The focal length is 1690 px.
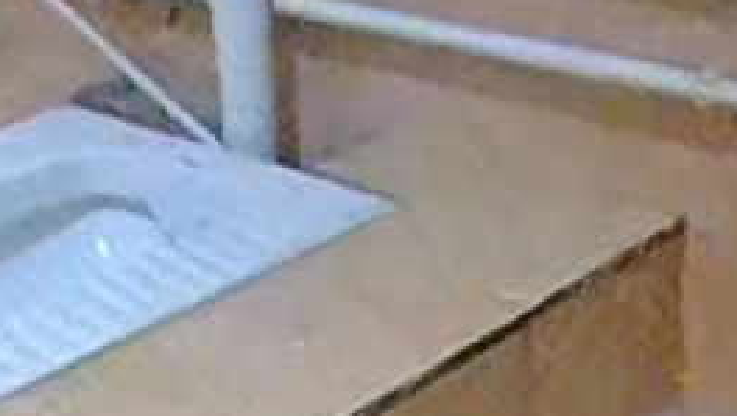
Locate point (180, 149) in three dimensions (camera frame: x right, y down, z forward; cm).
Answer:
(-17.9, -5.6, 160.0)

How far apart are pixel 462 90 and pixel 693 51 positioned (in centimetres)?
24.6

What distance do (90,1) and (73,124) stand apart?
208 mm

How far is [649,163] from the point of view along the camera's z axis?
55.15 inches

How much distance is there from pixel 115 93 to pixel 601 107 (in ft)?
2.029

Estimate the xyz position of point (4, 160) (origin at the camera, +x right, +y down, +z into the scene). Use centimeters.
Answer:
(-35.7, -4.7, 164.7)

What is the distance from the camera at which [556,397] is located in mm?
1224

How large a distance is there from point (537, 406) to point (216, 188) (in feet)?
1.433

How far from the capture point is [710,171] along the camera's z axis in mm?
1353

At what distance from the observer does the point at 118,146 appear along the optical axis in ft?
5.379

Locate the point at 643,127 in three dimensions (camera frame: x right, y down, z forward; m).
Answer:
(0.219, -0.064, 1.375)

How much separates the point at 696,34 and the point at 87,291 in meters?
0.512

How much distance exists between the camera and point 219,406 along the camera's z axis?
1099 millimetres

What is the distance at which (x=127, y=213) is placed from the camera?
5.025 ft

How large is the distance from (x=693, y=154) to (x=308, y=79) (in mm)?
463

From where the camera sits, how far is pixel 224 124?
1642mm

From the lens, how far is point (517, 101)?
1479 mm

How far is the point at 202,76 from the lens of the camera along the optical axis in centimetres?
184.0
